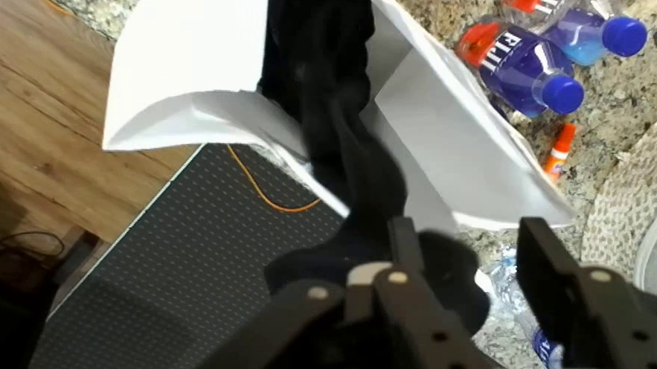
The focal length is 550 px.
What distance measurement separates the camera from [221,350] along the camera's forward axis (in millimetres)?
102

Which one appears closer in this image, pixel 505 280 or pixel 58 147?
pixel 505 280

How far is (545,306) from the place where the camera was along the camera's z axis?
145mm

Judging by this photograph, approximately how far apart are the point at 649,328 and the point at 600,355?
1.0 centimetres

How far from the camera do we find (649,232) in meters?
0.599

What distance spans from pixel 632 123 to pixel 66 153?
1.359m

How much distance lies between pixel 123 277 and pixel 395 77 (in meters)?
1.348

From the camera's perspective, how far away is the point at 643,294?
121 millimetres

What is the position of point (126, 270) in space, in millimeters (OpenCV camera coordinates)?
(-592, 255, 1654)

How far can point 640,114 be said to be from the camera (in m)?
0.545

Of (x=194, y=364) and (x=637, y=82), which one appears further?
(x=194, y=364)

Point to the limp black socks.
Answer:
[325,39]

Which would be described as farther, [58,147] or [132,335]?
[132,335]

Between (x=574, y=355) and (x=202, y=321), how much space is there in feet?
5.793

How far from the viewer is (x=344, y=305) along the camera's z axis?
0.122 m

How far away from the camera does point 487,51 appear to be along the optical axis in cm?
52.6

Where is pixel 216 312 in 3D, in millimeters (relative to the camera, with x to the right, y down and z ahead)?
(-355, 410, 1771)

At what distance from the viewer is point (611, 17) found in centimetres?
45.0
